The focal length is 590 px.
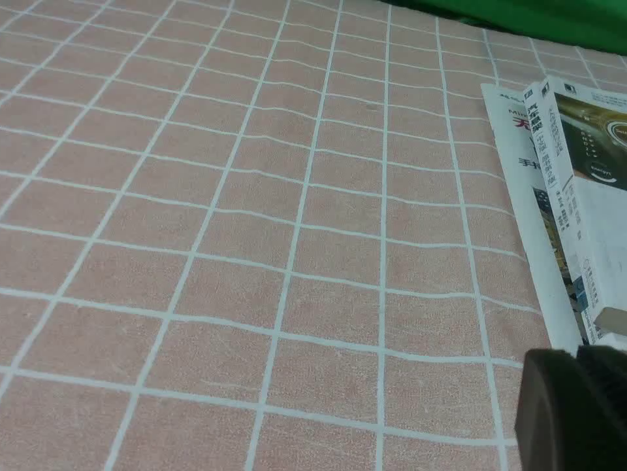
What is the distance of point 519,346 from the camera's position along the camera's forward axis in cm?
28.9

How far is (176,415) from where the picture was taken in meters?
0.245

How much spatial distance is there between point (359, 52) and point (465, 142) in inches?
6.09

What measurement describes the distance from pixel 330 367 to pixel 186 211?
131 mm

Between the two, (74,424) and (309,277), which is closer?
(74,424)

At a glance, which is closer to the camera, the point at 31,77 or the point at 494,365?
the point at 494,365

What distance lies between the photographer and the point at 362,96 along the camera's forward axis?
47.6 centimetres

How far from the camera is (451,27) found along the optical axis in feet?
1.997

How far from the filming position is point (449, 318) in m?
0.301

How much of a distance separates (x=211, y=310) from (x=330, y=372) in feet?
0.218

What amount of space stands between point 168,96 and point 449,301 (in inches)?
10.08

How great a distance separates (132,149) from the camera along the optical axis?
0.383 metres

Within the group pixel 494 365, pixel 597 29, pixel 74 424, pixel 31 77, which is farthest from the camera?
pixel 597 29

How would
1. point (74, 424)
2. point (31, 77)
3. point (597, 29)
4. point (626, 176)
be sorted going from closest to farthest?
point (74, 424) < point (626, 176) < point (31, 77) < point (597, 29)

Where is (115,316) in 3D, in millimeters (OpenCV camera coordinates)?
(-92, 38, 281)

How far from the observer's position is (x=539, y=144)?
409 millimetres

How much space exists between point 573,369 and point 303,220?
0.259 metres

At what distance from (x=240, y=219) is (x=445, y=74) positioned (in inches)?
10.80

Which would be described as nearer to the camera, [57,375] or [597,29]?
[57,375]

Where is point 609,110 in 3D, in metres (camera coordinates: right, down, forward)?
(0.210, -0.088, 0.410)

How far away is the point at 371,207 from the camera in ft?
1.208

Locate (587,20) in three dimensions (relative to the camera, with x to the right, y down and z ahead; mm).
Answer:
(283, -222, 600)

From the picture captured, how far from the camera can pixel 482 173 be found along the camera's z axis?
1.339 ft
